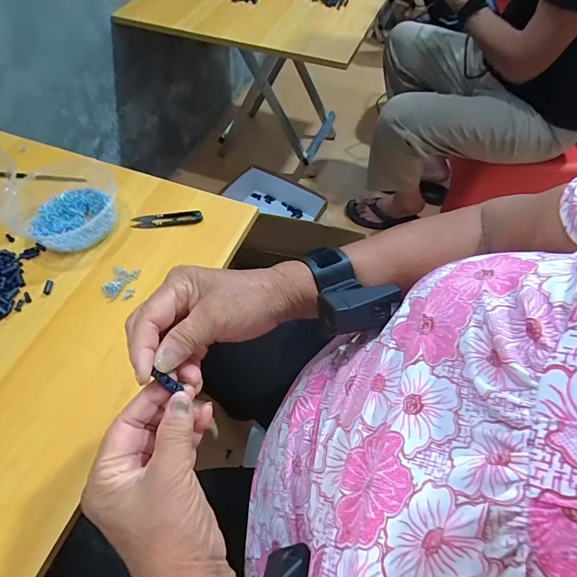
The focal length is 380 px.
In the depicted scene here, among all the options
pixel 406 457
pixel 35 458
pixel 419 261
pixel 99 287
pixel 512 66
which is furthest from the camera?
pixel 512 66

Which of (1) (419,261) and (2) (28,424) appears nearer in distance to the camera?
(1) (419,261)

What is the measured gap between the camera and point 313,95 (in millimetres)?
1273

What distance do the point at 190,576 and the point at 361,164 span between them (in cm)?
131.5

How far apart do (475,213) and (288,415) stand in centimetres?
24.5

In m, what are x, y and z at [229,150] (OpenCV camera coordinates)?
(-0.205, -0.481, 1.313)

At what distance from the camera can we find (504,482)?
157 mm

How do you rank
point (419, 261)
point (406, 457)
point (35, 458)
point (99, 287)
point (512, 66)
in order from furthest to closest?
point (512, 66)
point (99, 287)
point (35, 458)
point (419, 261)
point (406, 457)

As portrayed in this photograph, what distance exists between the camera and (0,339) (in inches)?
17.90

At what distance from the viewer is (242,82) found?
1.42m

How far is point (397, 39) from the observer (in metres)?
0.95

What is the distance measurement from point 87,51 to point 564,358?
3.534 ft

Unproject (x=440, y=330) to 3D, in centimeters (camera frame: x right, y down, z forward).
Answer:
(9.1, 2.5, 22.7)

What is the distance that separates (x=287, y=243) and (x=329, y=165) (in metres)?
0.53

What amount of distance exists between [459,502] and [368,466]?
0.06 m

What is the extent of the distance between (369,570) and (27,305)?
0.49m

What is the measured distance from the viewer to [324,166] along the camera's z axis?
1.32 meters

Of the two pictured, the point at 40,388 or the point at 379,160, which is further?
the point at 379,160

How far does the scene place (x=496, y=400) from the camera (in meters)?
0.18

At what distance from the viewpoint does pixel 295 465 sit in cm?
28.3

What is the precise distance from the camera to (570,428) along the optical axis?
15.0cm

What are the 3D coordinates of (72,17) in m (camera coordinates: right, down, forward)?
(-0.459, -0.579, 0.806)

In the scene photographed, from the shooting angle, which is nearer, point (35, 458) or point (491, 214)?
point (491, 214)
